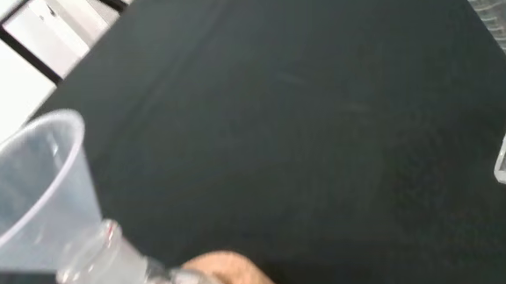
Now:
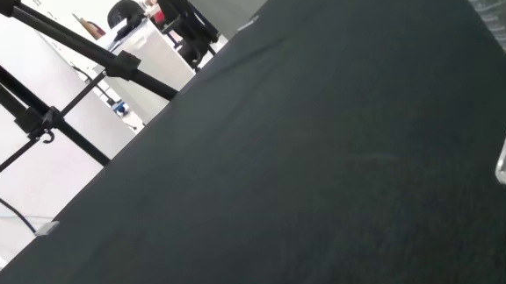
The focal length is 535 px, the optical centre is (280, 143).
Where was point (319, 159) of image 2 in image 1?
[298, 99]
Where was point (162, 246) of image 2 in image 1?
[159, 164]
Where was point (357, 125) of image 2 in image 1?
[329, 72]
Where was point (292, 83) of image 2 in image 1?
[260, 18]
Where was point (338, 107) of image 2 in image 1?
[310, 51]
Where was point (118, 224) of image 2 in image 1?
[101, 140]
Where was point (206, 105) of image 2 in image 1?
[167, 26]
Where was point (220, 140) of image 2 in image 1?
[194, 67]
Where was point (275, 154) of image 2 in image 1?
[255, 89]
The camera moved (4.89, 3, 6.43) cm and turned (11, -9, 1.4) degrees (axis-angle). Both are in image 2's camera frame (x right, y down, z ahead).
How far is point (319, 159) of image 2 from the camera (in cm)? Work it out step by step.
Same point in image 1: (298, 99)
Lens distortion: small
Without the rotation = (298, 99) rotated by (-11, 9, -1.4) degrees = (384, 201)
Disparity in x = 384 - 319 = 65 px
Pixels from centre = 384 - 280 = 104 px
Depth = (focal length * move right - pixels from centre * move ahead) / disparity = (535 * 4.89 - 104 * 6.43) / 65 = (2616.15 - 668.72) / 65 = 1947.43 / 65 = 30.0 cm
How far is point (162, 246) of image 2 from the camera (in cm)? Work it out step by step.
Same point in image 1: (159, 164)
Lens distortion: small
Without the rotation = (159, 164) rotated by (-11, 9, -1.4) degrees = (245, 269)
Disparity in x = 245 - 162 = 83 px
Pixels from centre = 245 - 280 = -35 px
Depth = (focal length * move right - pixels from centre * move ahead) / disparity = (535 * 4.89 - (-35) * 6.43) / 83 = (2616.15 - (-225.05)) / 83 = 2841.2 / 83 = 34.2 cm
